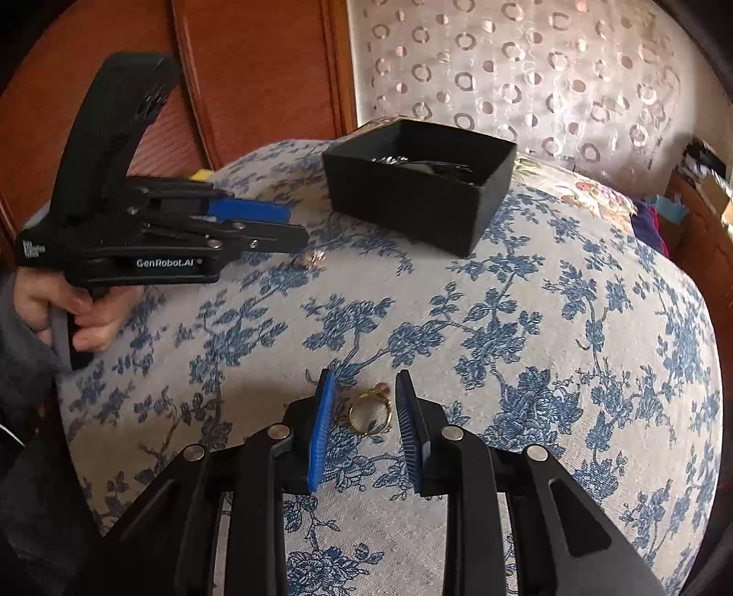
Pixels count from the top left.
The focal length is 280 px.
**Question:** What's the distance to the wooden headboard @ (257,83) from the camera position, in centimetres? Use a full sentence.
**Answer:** Looking through the camera, the wooden headboard @ (257,83) is about 72.7 centimetres away.

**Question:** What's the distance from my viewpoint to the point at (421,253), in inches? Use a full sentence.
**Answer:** The z-distance from the camera to the point at (421,253) is 7.7 inches.

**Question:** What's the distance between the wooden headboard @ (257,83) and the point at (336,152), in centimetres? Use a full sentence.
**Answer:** From the wooden headboard @ (257,83) to the point at (336,152) it is 94.5 centimetres.

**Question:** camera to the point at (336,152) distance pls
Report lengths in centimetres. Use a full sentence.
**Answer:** Along the camera's viewing axis, the point at (336,152) is 20.6 centimetres out.

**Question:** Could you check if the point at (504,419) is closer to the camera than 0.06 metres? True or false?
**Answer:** False

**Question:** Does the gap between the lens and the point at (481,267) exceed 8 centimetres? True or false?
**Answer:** True

